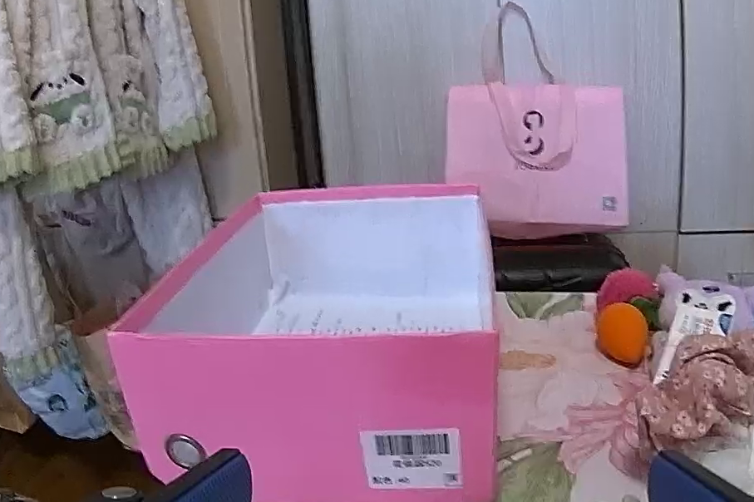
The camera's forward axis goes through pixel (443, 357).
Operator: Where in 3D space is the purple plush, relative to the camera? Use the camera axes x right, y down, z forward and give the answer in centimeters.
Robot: 23.5, -0.6, 43.0
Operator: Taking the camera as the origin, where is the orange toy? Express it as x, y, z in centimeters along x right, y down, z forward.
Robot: 13.7, 1.3, 45.4
